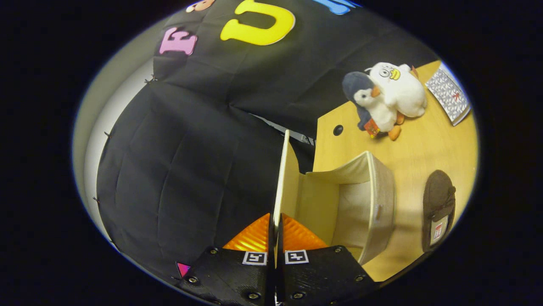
The grey penguin located at [368, 102] and the cream fabric storage box located at [379, 204]: distance?
As the crow flies, the grey penguin located at [368, 102] to the cream fabric storage box located at [379, 204] is 0.250 m.
which one is more distant the cream fabric storage box located at [379, 204] or the grey penguin located at [368, 102]
Looking at the cream fabric storage box located at [379, 204] and the grey penguin located at [368, 102], the one further back is the grey penguin.
the depth at point [233, 243]?
From the viewpoint of this photo, point [233, 243] is 0.082 m away.
I need to know which is nearer the camera, point [325, 176] or point [164, 180].
Looking at point [325, 176] and point [164, 180], the camera sits closer to point [325, 176].
Which of the two, point [342, 184] or point [225, 187], is further from the camera?
Of point [342, 184] and point [225, 187], the more remote from the camera is point [225, 187].
How far back from the lens is point [182, 141]?
In this image, the depth of point [182, 141] is roughly 0.708 m.
Say whether point [197, 205] is located less than 0.3 m from the camera that shot this. (Y/N)
N.
